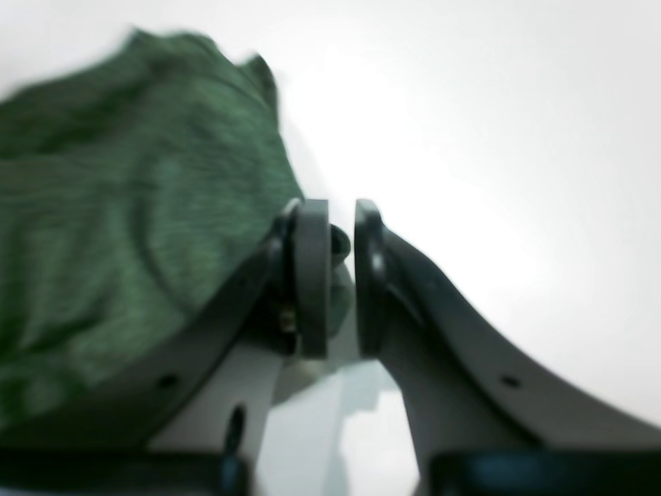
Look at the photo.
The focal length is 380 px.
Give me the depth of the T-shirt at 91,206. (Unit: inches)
8.1 in.

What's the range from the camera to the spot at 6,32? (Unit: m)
0.246 m.

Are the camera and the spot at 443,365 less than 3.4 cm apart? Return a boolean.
False

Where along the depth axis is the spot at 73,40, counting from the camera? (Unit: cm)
23.8 cm.

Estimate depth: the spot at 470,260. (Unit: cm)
19.6 cm.

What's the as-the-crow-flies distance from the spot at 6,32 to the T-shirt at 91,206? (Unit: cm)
14.3 cm.

